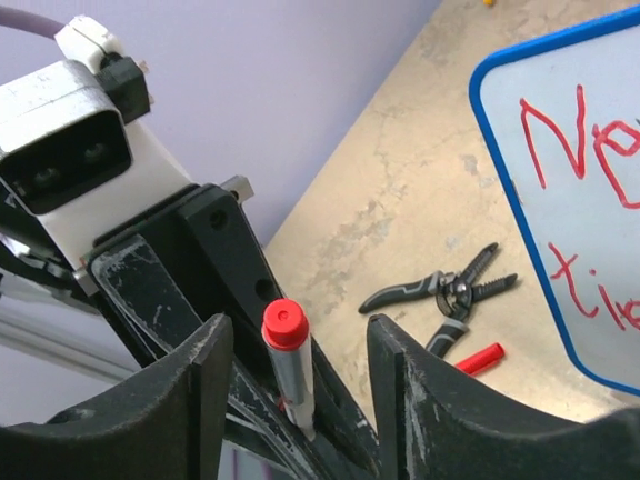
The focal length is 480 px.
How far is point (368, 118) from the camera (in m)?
0.716
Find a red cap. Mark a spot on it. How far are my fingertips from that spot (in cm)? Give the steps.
Where the fingertips would meet: at (299, 359), depth ~ 14.8 cm
Red cap: at (285, 328), depth ~ 12.0 cm
Forward = object depth - fingertip depth = 12.0 - 14.8 = -2.8 cm
Right of the fingertips ~ -0.3 cm
Down from the fingertips ~ -1.3 cm
Distance = sqrt(forward**2 + right**2 + down**2) = sqrt((-2.8)**2 + (-0.3)**2 + (-1.3)**2) = 3.1 cm
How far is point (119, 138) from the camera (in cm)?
16.5
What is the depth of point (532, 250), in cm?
26.5
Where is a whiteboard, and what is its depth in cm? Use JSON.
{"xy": [621, 102], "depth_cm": 18.1}
